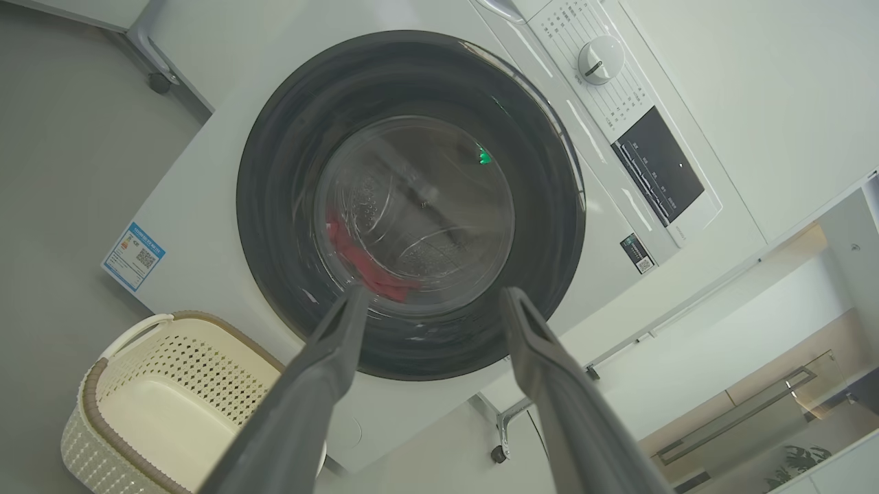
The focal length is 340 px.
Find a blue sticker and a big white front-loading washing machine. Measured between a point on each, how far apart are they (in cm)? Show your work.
Blue sticker: pixel (135, 256), depth ≈ 46.6 cm
Big white front-loading washing machine: pixel (441, 158), depth ≈ 45.7 cm
Difference across the image ≈ 45.4 cm
Depth difference = 46.6 − 45.7 = 0.9 cm
Distance = √(difference across the image² + depth difference²) = √(45.4² + 0.9²) = 45.4 cm
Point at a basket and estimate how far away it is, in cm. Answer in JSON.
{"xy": [178, 381], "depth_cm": 46.7}
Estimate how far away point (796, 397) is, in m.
2.399
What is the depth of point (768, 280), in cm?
225.0
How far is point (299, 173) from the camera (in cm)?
42.6
